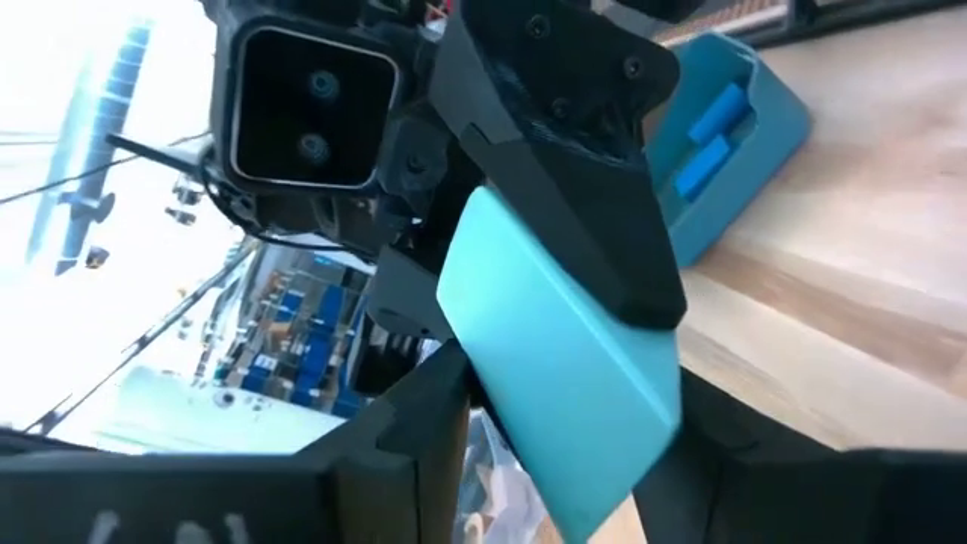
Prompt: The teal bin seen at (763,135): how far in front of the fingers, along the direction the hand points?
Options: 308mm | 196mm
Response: 308mm

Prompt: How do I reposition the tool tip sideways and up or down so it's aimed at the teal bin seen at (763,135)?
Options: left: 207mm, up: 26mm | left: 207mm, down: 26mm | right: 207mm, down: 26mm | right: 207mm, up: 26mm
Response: right: 207mm, up: 26mm

